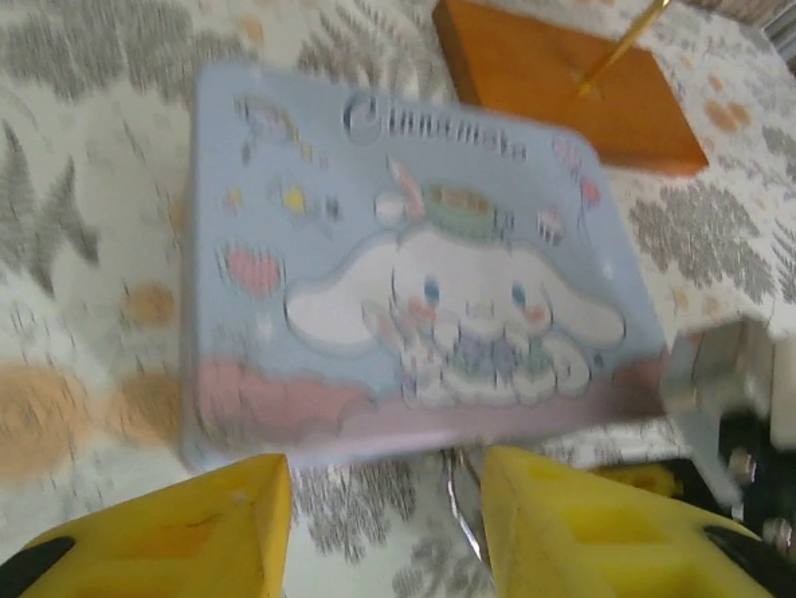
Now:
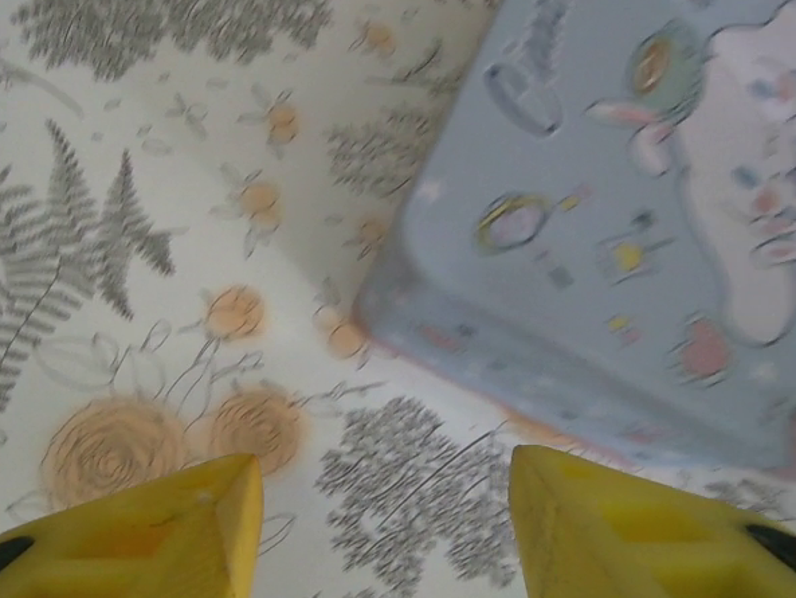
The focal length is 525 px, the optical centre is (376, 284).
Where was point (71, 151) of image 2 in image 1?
[22, 151]
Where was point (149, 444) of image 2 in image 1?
[50, 404]
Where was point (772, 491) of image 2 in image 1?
hidden
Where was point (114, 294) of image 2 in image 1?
[40, 274]
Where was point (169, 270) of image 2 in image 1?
[95, 261]
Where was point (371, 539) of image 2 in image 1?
hidden
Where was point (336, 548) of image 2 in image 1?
hidden
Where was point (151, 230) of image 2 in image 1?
[83, 226]
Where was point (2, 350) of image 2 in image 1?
out of view
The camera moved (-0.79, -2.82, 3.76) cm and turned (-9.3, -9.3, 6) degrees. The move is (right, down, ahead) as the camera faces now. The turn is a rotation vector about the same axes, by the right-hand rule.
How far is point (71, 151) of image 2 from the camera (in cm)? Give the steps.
Match in image 1: (22, 151)
Lens distortion: small
Without the rotation = (22, 151) rotated by (9.3, 9.3, -6) degrees = (106, 106)
Disparity in y = 106 - 151 = -45 px
Pixels from centre = 106 - 284 = -178 px
Depth = (focal length * move down - pixels from centre * move ahead) / disparity = (525 * (-2.82) - (-178) * 3.76) / (-45) = (-1480.5 - (-669.28)) / (-45) = -811.22 / (-45) = 18.0 cm
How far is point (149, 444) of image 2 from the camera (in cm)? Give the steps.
Match in image 1: (50, 404)
Lens distortion: small
Without the rotation = (50, 404) rotated by (9.3, 9.3, -6) degrees = (173, 337)
Disparity in y = 337 - 444 = -107 px
Pixels from centre = 337 - 284 = 53 px
Depth = (focal length * move down - pixels from centre * move ahead) / disparity = (525 * (-2.82) - 53 * 3.76) / (-107) = (-1480.5 - 199.28) / (-107) = -1679.78 / (-107) = 15.7 cm
